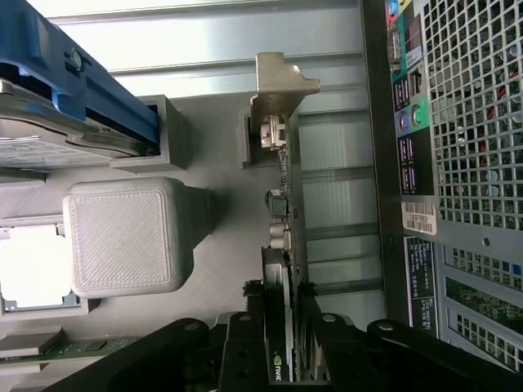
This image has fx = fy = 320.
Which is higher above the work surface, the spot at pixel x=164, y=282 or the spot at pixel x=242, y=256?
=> The spot at pixel x=164, y=282
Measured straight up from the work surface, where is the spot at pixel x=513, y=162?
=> ~10 centimetres
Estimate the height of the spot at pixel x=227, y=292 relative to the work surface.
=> ~0 centimetres
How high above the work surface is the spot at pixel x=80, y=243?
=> ~14 centimetres
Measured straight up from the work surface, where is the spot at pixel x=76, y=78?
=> ~12 centimetres
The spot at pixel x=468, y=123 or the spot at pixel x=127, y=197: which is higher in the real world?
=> The spot at pixel x=127, y=197
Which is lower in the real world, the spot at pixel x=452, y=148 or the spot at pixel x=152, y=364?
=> The spot at pixel x=452, y=148
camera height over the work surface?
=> ~21 centimetres
